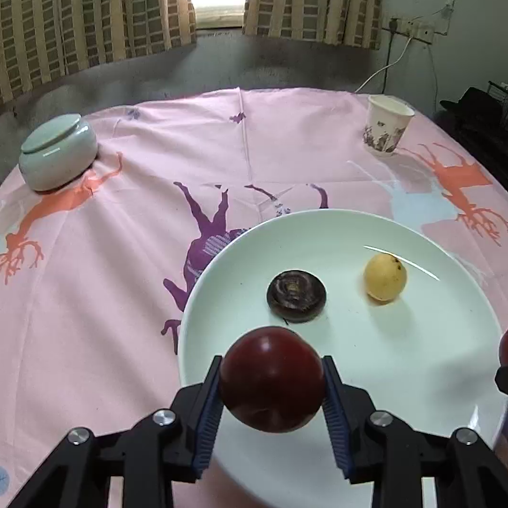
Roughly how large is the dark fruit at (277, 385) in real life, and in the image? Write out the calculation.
Real size ~ 3.9 cm
Opposite edges: (231, 346), (313, 416)
Size in the image = sqrt((313 - 231)**2 + (416 - 346)**2) = 108 px
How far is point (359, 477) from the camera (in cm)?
6.3
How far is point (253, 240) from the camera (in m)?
0.236
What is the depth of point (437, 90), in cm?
92.2
